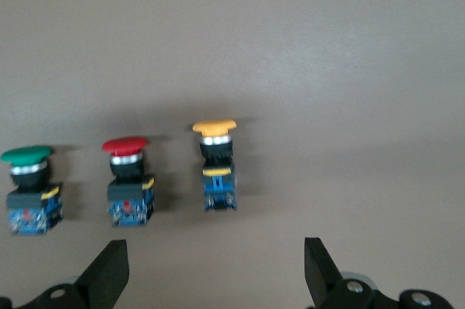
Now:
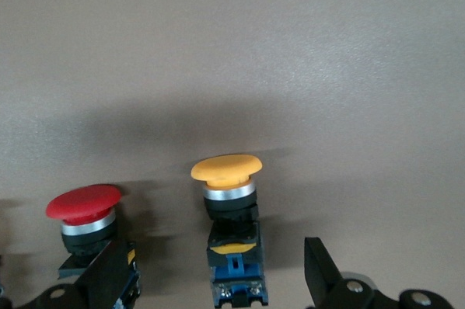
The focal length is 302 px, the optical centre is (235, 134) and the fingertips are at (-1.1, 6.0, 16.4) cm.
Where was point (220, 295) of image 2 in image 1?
[208, 203]
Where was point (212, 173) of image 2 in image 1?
[205, 127]
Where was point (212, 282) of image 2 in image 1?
[203, 194]
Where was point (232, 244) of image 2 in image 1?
[216, 170]
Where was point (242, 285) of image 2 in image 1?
[221, 196]
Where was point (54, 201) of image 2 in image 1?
[105, 143]
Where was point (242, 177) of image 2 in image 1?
[224, 130]
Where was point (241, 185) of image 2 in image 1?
[223, 135]
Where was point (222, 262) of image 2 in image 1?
[210, 181]
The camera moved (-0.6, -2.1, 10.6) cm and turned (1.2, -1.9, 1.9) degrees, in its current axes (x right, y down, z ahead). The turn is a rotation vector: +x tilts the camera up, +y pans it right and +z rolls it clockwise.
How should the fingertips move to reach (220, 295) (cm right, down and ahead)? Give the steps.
Match in image 1: (208, 203)
Lens distortion: small
Without the rotation = (208, 203) rotated by (-1.2, 1.9, -1.9) degrees = (220, 210)
Shift in y = 210 - 295 = -85 px
Pixels from centre = 210 - 134 = 76 px
Depth = (focal length × move down - pixels from centre × move ahead) / shift = (302 × (-2.1) - 76 × 10.6) / (-85) = (-634.2 - 805.6) / (-85) = -1439.8 / (-85) = 16.9 cm
Right of the camera = (x - centre x) × depth / focal length = (220 - 235) × 16.9 / 302 = -0.8 cm
Down from the camera = (y - centre y) × depth / focal length = (295 - 134) × 16.9 / 302 = 9.0 cm
Offset = (right, down, depth) - fingertips = (-0.8, 9.0, 16.9) - (-1.1, 6.0, 16.4) = (0.3, 3.0, 0.5) cm
Between the fingers? no
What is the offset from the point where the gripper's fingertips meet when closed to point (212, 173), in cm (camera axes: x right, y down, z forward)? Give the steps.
Match in image 1: (205, 127)
Lens distortion: small
Without the rotation = (205, 127) rotated by (-1.2, 1.9, -1.9) degrees = (215, 134)
Shift in y = 134 - 173 = -39 px
Pixels from centre = 134 - 134 = 0 px
Depth = (focal length × move down - pixels from centre × move ahead) / shift = (302 × (-2.1) - 0 × 10.6) / (-39) = (-634.2 - 0) / (-39) = -634.2 / (-39) = 16.3 cm
Right of the camera = (x - centre x) × depth / focal length = (212 - 235) × 16.3 / 302 = -1.2 cm
Down from the camera = (y - centre y) × depth / focal length = (173 - 134) × 16.3 / 302 = 2.1 cm
Offset = (right, down, depth) - fingertips = (-1.2, 2.1, 16.3) - (-1.1, 6.0, 16.4) = (-0.1, -3.9, -0.1) cm
Between the fingers? no
